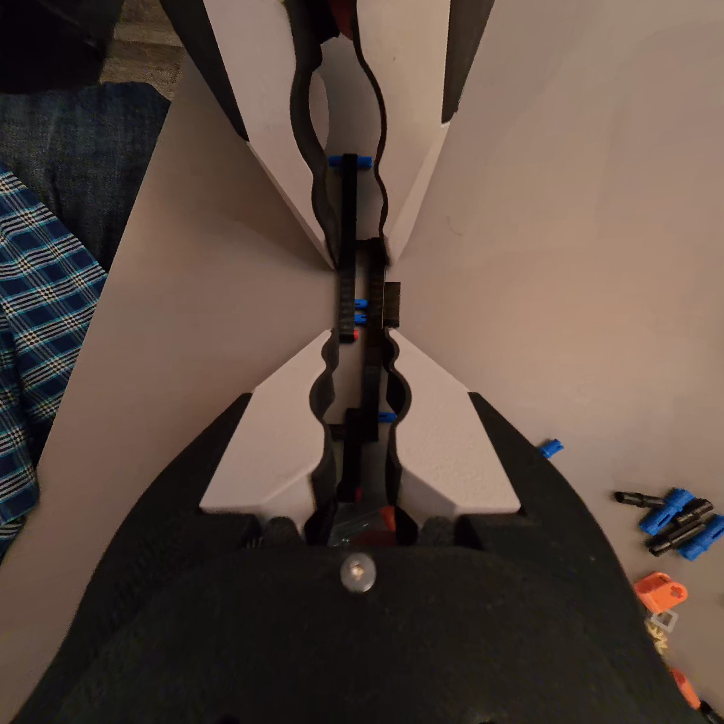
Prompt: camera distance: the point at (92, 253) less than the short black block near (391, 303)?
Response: nope

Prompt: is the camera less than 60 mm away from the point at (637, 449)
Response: nope

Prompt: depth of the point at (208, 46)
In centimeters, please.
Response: ~9 cm

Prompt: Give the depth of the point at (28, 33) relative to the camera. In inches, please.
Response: ~43 in

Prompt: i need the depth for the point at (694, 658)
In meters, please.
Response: ~0.12 m

